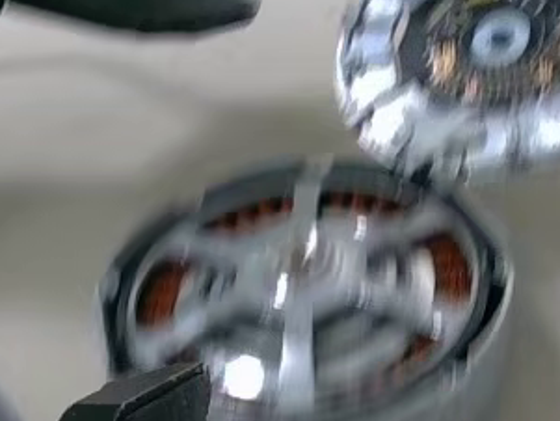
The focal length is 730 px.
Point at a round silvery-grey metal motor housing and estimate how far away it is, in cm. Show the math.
Pixel: (339, 293)
Endpoints: (110, 356), (508, 316)
Apparent size = √((508 − 110)² + (356 − 316)²) = 400 px
Actual size ≈ 8.3 cm
Depth = focal length × actual size / apparent size = 730 × 8.3 / 400 = 15.1 cm
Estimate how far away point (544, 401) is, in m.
0.16
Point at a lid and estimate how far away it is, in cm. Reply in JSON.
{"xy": [516, 36], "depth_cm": 19.3}
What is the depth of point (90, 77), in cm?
30.2
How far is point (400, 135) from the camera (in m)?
0.19
